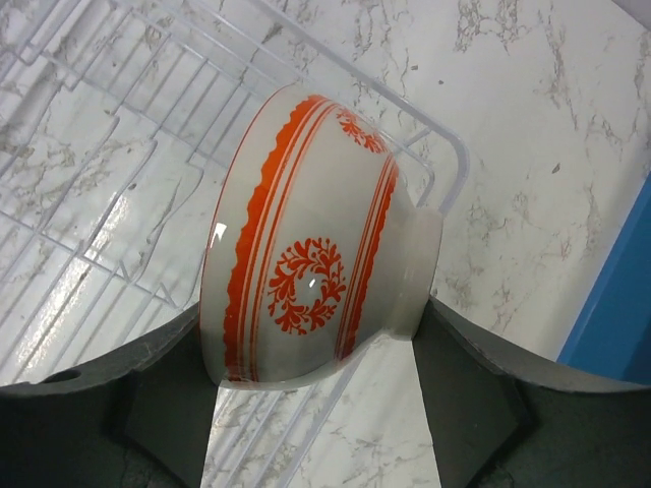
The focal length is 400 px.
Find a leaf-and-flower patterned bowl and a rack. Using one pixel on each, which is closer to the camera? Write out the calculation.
Leaf-and-flower patterned bowl: pixel (321, 253), depth ~ 10.3 cm
Rack: pixel (129, 99), depth ~ 30.7 cm
Compare the depths: 10.3 < 30.7
Closer: leaf-and-flower patterned bowl
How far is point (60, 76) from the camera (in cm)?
29.7
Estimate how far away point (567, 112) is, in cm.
38.3
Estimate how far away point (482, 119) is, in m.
0.36
